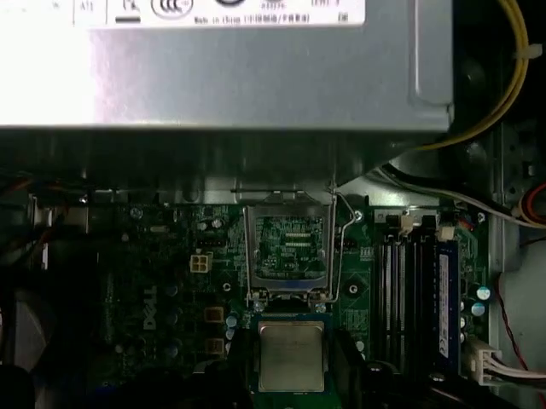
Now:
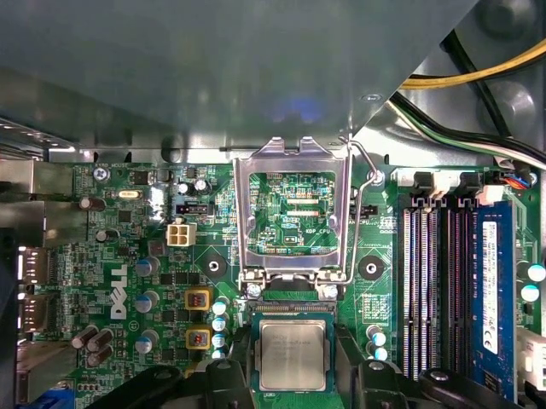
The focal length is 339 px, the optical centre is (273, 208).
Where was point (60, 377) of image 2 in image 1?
[104, 376]
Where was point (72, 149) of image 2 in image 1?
[110, 190]
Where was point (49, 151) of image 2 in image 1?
[92, 192]
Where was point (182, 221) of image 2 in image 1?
[201, 251]
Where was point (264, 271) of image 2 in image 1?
[267, 291]
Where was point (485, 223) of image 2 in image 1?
[440, 255]
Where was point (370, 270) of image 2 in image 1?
[352, 290]
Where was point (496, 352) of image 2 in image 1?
[447, 356]
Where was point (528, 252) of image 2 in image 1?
[478, 276]
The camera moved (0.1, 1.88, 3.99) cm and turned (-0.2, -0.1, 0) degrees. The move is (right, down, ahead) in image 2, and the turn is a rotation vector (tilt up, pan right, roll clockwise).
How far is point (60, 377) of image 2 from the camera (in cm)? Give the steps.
Same point in image 1: (104, 376)
Lens distortion: small
Without the rotation = (104, 376) rotated by (0.2, 0.1, 0) degrees = (105, 374)
Disparity in x = 105 - 60 = 45 px
Pixels from centre = 105 - 273 = -168 px
Depth = (focal length · move right - pixels from centre · move ahead) / disparity = (339 · 0.1 - (-168) · 3.99) / 45 = (33.9 - (-670.32)) / 45 = 704.22 / 45 = 15.6 cm
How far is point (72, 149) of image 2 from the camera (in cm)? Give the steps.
Same point in image 1: (110, 190)
Lens distortion: small
Without the rotation = (110, 190) rotated by (0.2, 0.1, 0) degrees = (111, 189)
Disparity in y = 189 - 149 = 40 px
Pixels from centre = 189 - 208 = -19 px
Depth = (focal length · move down - pixels from centre · move ahead) / disparity = (339 · 1.88 - (-19) · 3.99) / 40 = (637.32 - (-75.81)) / 40 = 713.13 / 40 = 17.8 cm
